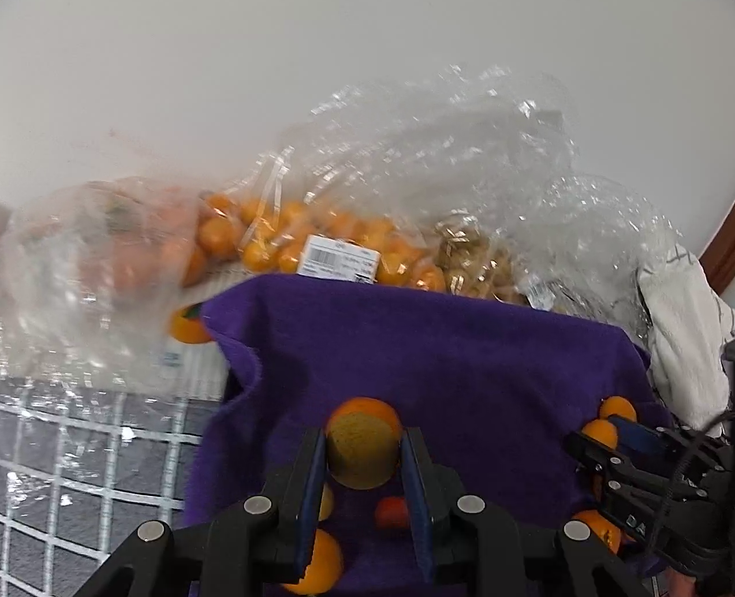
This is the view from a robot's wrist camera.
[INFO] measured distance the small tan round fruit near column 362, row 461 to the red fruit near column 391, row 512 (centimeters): 7.0
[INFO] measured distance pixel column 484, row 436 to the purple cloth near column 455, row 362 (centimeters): 5.9
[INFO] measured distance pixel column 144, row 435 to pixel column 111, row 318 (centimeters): 7.9
